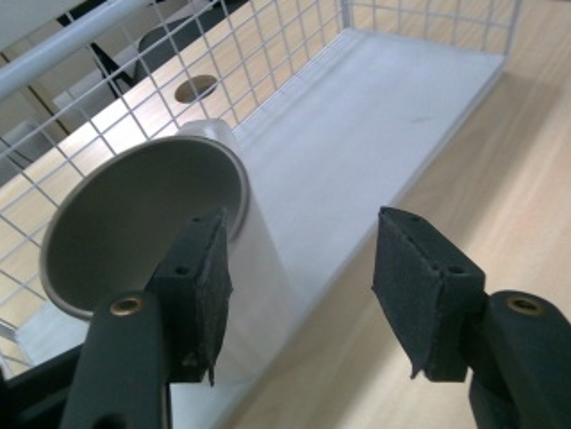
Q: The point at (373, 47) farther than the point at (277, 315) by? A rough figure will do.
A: 0.16 meters.
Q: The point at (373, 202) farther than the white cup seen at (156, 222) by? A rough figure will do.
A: 0.07 meters.
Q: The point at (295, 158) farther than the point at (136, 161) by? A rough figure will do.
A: 0.12 meters.
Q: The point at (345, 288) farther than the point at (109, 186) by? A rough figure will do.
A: 0.06 meters.
